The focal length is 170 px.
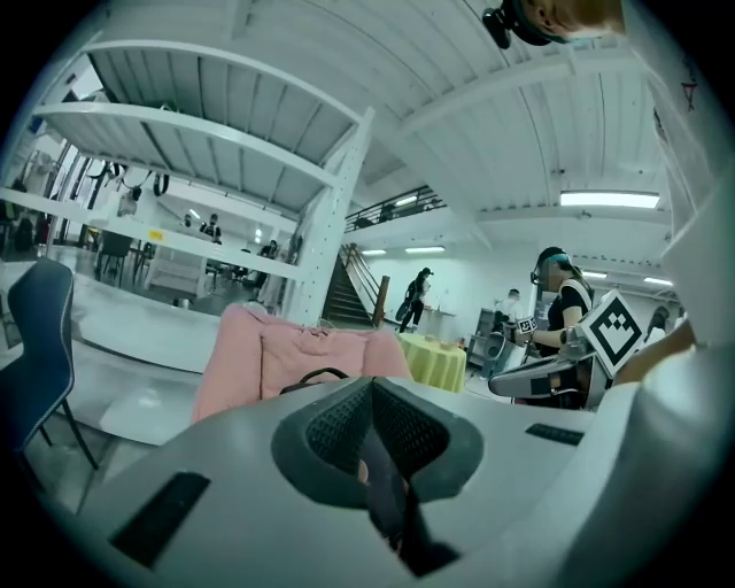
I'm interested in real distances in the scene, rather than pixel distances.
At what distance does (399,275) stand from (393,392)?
5.101 meters

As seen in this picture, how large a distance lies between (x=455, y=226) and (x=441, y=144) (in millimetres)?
1924

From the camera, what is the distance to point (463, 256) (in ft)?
12.524

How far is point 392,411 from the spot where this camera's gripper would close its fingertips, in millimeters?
29

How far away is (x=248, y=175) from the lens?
68.9cm

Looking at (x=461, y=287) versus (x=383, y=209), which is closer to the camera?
(x=461, y=287)

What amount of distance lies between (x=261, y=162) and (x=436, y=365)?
5.134 feet

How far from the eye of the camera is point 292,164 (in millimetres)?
549

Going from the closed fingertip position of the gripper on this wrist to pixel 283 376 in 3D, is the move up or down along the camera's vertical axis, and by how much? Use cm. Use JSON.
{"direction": "down", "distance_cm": 19.6}

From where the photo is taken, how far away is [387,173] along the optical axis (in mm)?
4235

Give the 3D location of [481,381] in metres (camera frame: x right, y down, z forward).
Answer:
(1.932, 1.574, 2.507)

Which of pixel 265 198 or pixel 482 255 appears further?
pixel 482 255

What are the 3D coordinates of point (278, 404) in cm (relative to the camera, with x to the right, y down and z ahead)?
(-4.3, 5.3, 6.7)

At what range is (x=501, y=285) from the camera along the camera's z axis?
3.098 metres

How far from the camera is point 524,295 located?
2.738 m

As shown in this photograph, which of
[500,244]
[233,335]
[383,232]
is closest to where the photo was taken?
[233,335]

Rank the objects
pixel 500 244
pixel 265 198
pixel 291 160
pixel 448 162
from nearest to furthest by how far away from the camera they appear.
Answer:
pixel 291 160 → pixel 265 198 → pixel 448 162 → pixel 500 244

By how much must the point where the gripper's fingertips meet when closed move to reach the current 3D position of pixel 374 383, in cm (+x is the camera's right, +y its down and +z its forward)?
(-0.5, 0.3, -1.1)

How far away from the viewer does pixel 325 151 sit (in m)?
0.963

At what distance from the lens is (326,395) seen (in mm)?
80

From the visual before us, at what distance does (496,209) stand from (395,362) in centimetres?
312.0

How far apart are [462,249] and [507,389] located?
172.45 inches

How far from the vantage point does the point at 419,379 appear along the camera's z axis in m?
1.154

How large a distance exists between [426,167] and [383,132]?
0.707 meters

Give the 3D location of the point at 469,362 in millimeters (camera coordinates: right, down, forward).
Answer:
(2080, 1499, 3219)

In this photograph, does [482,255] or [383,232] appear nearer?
[482,255]

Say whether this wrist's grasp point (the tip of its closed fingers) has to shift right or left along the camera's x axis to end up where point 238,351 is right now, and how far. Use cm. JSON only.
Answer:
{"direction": "left", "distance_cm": 35.3}
